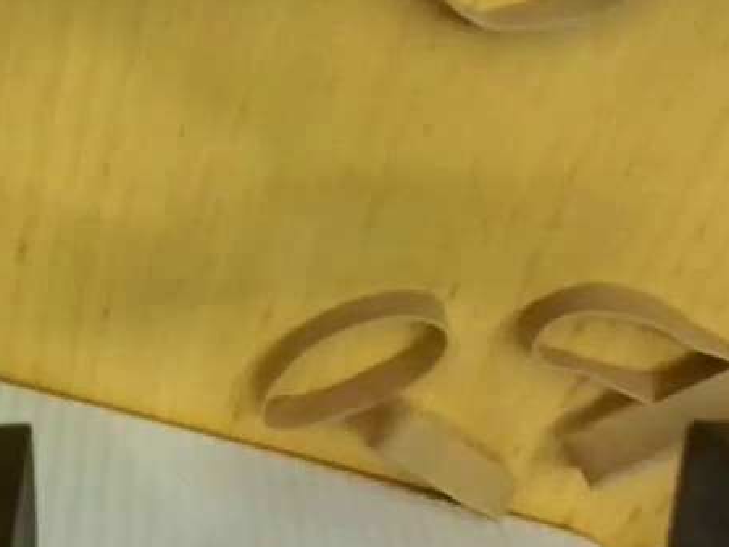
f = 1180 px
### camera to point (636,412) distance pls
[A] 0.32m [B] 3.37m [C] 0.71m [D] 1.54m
[A]

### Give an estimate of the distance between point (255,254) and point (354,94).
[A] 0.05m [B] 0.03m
[A]

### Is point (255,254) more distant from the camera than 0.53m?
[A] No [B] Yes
[A]

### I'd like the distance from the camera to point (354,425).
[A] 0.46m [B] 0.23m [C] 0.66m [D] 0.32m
[D]

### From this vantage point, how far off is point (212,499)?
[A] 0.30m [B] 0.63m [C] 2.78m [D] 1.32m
[A]

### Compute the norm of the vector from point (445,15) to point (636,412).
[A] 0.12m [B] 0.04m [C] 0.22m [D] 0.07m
[A]

